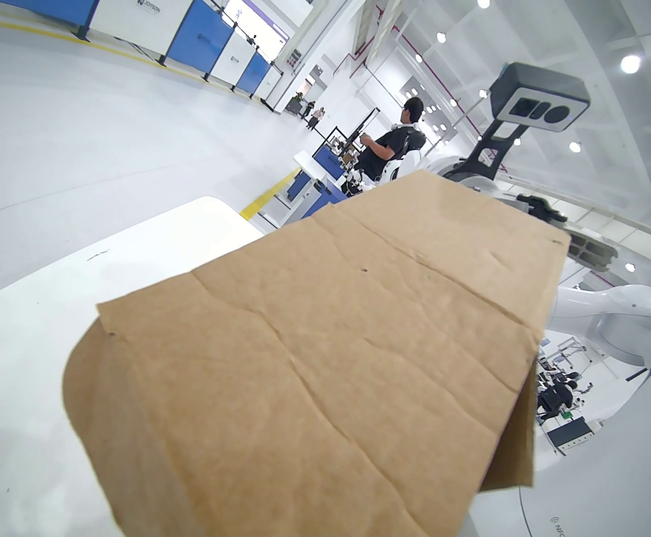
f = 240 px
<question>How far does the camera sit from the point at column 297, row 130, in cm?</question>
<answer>roughly 588.5 cm</answer>
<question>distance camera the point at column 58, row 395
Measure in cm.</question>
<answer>roughly 20.1 cm</answer>
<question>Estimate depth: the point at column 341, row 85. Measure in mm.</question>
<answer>roughly 5874 mm</answer>
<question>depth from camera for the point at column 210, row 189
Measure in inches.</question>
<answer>roughly 80.8 in</answer>
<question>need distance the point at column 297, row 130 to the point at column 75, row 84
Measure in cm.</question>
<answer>roughly 493.2 cm</answer>
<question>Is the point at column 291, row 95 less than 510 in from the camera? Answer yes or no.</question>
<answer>yes</answer>
